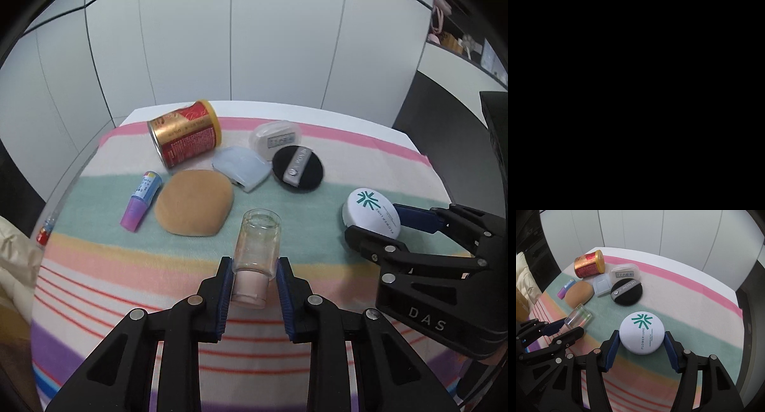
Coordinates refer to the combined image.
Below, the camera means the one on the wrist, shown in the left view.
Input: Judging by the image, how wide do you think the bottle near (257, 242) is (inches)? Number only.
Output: 1.0
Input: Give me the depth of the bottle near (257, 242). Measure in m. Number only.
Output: 0.114
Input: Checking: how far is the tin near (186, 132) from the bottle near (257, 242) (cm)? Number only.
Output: 11.3
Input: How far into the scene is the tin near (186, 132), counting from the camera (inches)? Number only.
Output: 6.0
